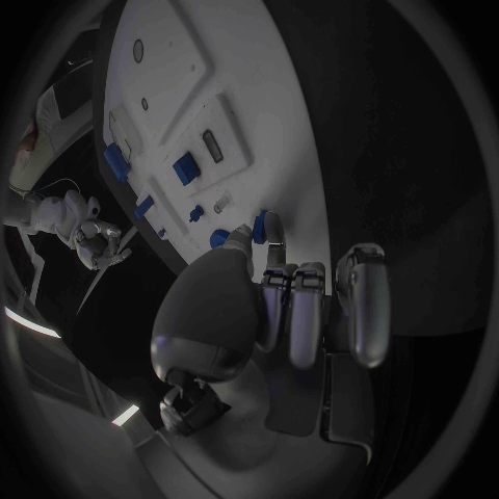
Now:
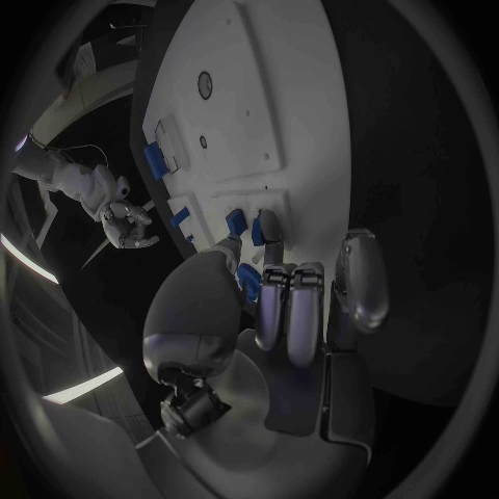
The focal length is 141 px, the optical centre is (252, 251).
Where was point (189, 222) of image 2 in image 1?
[156, 212]
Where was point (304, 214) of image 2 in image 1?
[250, 109]
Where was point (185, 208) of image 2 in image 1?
[149, 196]
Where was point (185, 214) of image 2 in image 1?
[149, 203]
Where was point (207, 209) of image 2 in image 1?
[167, 185]
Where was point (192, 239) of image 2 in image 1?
[165, 233]
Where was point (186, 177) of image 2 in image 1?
[143, 161]
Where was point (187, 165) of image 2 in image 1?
[141, 146]
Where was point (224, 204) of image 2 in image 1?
[174, 159]
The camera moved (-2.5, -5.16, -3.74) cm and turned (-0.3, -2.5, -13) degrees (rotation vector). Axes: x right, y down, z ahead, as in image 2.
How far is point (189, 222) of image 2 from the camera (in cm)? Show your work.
Same point in image 1: (156, 212)
Lens distortion: too large to triangulate
Depth: about 27.9 cm
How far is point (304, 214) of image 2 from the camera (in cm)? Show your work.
Same point in image 1: (250, 109)
Lens distortion: too large to triangulate
Depth: about 11.6 cm
